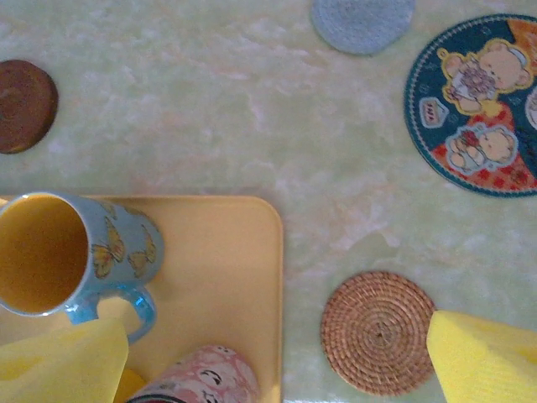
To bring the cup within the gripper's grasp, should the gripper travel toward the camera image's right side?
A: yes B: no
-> B: no
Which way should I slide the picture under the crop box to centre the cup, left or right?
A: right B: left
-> A: right
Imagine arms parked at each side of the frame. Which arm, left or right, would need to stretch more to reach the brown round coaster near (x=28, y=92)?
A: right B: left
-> A: right
